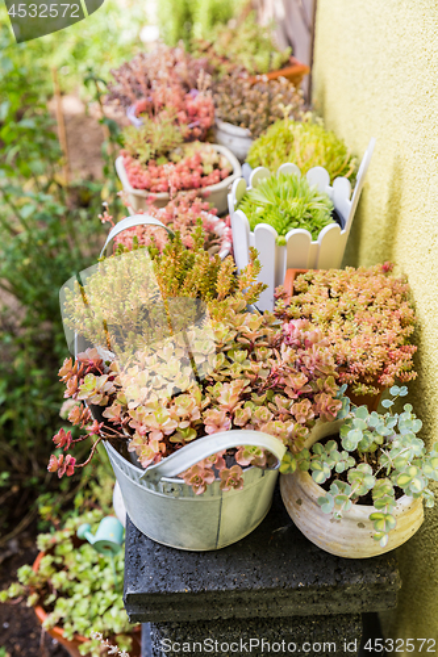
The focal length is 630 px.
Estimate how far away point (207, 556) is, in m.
0.787
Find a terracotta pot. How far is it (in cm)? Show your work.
Position in the image: (351, 521)
Endpoints: (280, 490), (405, 540)
Size in pixels = √((405 - 280)² + (540 - 490)²) = 135 px
True size ≈ 16.0 cm
Depth = focal length × true size / size in pixels = 630 × 16.0 / 135 = 74.7 cm
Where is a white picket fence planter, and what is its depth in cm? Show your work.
Position in the image: (295, 237)
Endpoints: (238, 270), (375, 142)
Size in pixels = √((375 - 238)² + (270 - 142)²) = 187 px
True size ≈ 28.4 cm
Depth = focal length × true size / size in pixels = 630 × 28.4 / 187 = 95.7 cm
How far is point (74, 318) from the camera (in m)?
0.810
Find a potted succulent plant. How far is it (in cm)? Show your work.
Position in the image: (188, 389)
Endpoints: (138, 250), (241, 536)
Size in pixels = √((241 - 138)² + (536 - 250)²) = 304 px
True size ≈ 36.8 cm
Depth = focal length × true size / size in pixels = 630 × 36.8 / 304 = 76.3 cm
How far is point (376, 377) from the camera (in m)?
0.811
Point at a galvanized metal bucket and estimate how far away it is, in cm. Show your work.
Position in the image: (190, 509)
Endpoints: (125, 503), (274, 484)
Size in pixels = √((274 - 125)² + (503 - 484)²) = 150 px
True size ≈ 17.5 cm
Depth = focal length × true size / size in pixels = 630 × 17.5 / 150 = 73.5 cm
